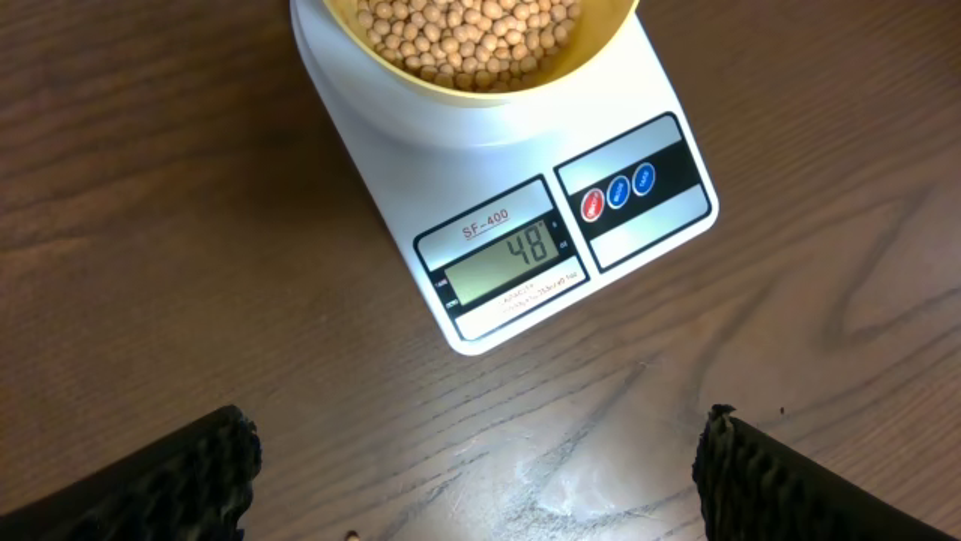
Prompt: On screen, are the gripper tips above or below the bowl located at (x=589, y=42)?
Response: below

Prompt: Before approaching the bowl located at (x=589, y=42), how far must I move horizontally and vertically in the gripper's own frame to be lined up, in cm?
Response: 4.0 to the right; 6.9 up

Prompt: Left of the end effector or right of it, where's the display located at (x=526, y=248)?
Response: right

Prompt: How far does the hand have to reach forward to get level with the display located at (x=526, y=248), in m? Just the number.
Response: 0.138

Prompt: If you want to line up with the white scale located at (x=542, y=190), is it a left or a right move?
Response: right

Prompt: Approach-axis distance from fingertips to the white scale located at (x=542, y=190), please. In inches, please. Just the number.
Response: 5.9

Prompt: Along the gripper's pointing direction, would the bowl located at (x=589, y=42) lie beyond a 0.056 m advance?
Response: yes

